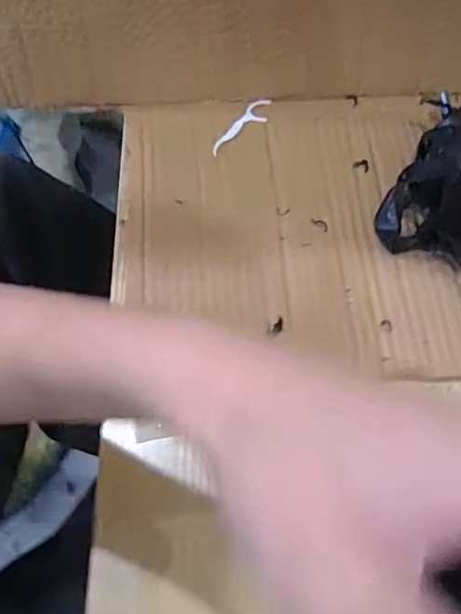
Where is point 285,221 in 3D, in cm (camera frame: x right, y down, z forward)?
(3.6, -5.7, 39.5)

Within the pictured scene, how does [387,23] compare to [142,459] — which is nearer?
[142,459]

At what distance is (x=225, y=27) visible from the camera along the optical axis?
41.8 cm

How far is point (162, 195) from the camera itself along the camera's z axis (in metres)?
0.39

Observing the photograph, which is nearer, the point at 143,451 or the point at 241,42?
the point at 143,451

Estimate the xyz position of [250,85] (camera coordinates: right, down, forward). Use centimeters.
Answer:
(1.5, -16.9, 45.7)

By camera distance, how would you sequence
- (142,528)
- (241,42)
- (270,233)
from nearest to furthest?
(142,528), (270,233), (241,42)

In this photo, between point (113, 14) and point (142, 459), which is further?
point (113, 14)

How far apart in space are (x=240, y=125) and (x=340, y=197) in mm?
90

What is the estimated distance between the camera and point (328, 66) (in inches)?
17.57

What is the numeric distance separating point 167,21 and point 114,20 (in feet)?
0.12

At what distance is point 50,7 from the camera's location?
390 millimetres

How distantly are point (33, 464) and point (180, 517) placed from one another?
189mm

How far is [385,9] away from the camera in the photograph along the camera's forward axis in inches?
16.18

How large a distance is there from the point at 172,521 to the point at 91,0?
0.33 meters

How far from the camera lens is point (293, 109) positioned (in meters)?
0.45

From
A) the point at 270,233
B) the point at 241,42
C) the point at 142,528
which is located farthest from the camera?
the point at 241,42

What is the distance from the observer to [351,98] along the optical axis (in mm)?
453

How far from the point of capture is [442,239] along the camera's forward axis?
1.237ft

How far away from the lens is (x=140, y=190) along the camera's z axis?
1.293 feet

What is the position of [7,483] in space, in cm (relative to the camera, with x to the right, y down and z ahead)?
(-17.0, 13.4, 43.9)

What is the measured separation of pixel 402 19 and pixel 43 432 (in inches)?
15.63
